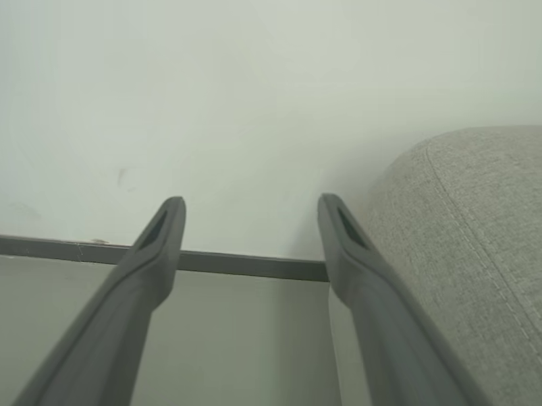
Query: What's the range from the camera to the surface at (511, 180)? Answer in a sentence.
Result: The distance from the camera to the surface at (511, 180) is 20.7 cm.
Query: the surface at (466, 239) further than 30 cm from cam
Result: no
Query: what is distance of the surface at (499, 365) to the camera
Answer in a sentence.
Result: The range from the camera to the surface at (499, 365) is 14.7 cm.
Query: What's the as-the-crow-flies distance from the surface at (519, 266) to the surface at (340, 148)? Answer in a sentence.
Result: The surface at (340, 148) lies at a distance from the surface at (519, 266) of about 24.9 cm.
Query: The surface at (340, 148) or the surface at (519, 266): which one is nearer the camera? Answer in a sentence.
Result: Weighing the surface at (340, 148) against the surface at (519, 266) for camera distance, the nearer is the surface at (519, 266).
